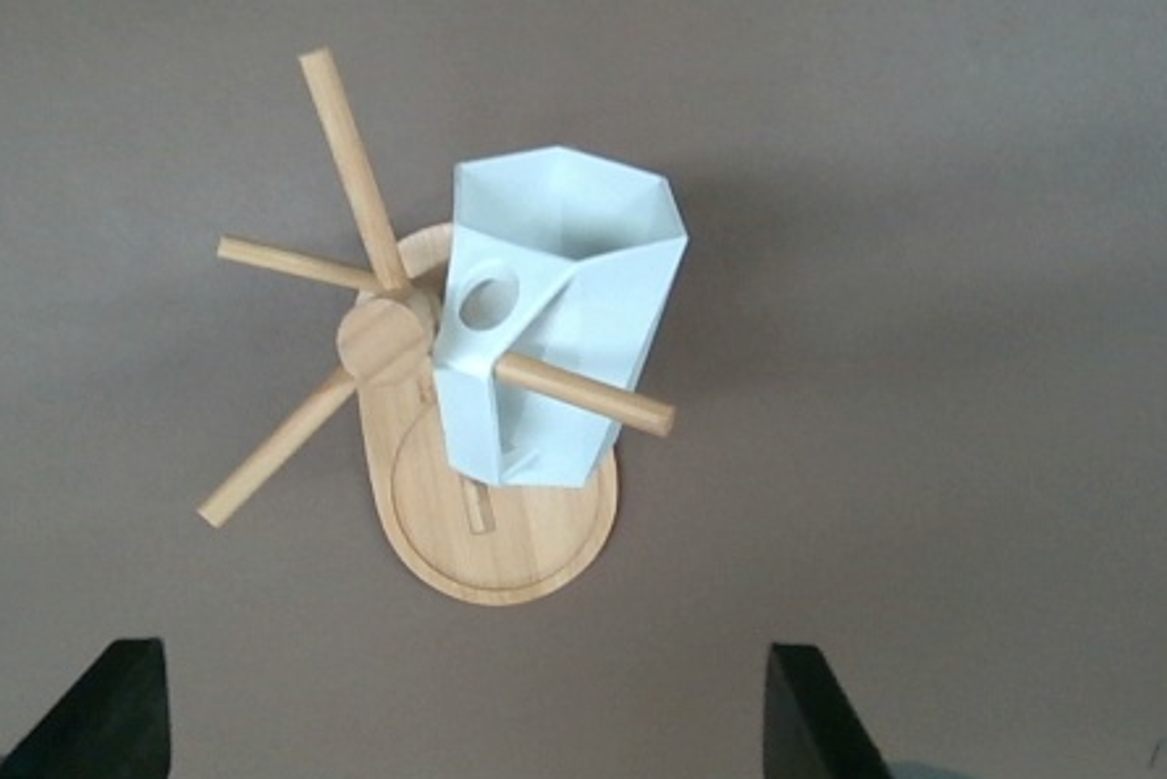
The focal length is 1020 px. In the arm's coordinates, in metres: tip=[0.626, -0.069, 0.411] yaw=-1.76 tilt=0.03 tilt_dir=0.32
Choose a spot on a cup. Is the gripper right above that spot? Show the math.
Cup: pixel (573, 289)
Going straight down, the gripper lands at: (509, 467)
Error right in the image ≈ 0.022 m
Error up in the image ≈ 0.062 m
Image right, in the arm's axes = (cos(yaw), sin(yaw)) = (cos(-1.76), sin(-1.76)) = (-0.188, -0.982)
Image up, in the arm's axes = (-sin(yaw), cos(yaw)) = (0.982, -0.188)
Move = error right × image right + error up × image up = 0.022 × (-0.188, -0.982) + 0.062 × (0.982, -0.188) = (0.057, -0.033) m
Goal = tip + move = (0.626, -0.069) + (0.057, -0.033) = (0.683, -0.102) m
Length of the move = √(0.057² + (-0.033)²) = 0.066 m
Lined up (within 0.02 m)? 0.066 ≥ 0.02, so no
